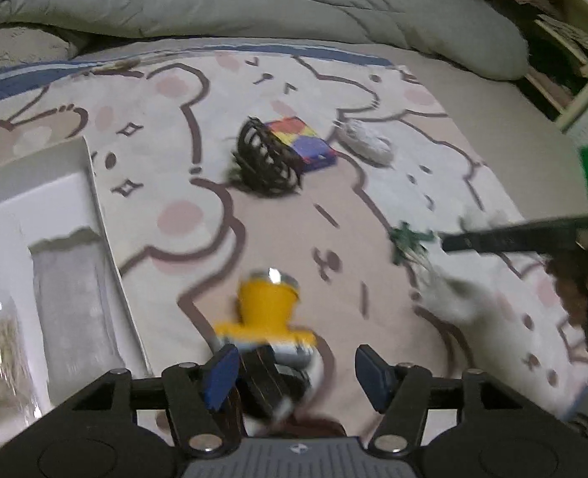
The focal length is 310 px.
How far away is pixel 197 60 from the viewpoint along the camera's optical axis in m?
0.419

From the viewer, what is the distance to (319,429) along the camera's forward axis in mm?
215

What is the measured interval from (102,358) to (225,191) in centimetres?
20.6

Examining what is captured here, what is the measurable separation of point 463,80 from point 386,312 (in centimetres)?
87.1

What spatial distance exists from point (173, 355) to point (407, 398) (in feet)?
0.664

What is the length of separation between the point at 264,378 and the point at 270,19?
69.0cm

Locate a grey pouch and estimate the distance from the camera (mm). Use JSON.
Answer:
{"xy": [74, 303], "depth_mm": 203}

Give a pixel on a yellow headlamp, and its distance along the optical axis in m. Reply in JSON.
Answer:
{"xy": [267, 307], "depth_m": 0.225}

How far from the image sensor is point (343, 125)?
41.6 centimetres

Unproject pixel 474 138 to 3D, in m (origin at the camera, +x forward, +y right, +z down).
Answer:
(0.565, 0.377, -0.226)

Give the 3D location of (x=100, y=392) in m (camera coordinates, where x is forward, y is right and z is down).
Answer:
(0.075, -0.060, 0.045)

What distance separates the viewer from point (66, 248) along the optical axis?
23.2 cm

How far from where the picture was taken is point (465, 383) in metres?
0.078

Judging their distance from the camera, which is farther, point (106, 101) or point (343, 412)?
point (106, 101)

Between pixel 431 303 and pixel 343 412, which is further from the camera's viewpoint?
pixel 431 303

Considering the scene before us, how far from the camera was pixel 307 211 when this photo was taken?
0.338 m

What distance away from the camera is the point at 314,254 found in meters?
0.311

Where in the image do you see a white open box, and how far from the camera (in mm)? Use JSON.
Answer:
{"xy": [88, 206], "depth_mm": 277}

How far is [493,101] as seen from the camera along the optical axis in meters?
0.776

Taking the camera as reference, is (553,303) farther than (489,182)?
No
